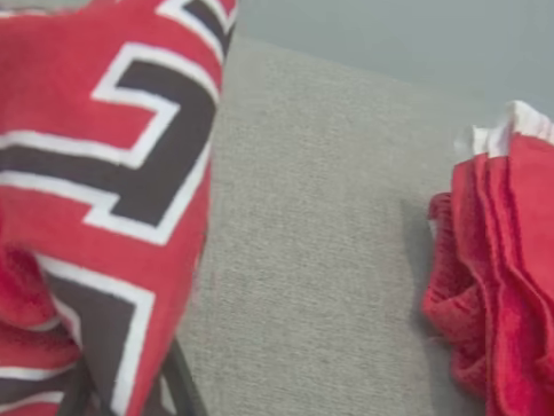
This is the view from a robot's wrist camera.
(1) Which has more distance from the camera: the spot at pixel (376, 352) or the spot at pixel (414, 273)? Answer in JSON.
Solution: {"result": "spot at pixel (414, 273)"}
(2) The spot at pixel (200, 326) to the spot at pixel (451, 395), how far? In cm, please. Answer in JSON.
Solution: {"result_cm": 10.0}
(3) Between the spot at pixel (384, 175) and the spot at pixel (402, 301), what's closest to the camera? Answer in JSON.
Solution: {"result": "spot at pixel (402, 301)"}
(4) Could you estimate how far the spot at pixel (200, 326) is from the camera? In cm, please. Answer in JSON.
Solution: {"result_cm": 20.0}
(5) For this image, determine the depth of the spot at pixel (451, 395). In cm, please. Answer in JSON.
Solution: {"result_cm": 22.9}
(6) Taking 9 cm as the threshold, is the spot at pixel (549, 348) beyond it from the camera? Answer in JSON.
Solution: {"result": true}
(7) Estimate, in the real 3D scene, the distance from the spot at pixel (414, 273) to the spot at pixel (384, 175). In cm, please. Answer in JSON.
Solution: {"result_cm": 6.6}
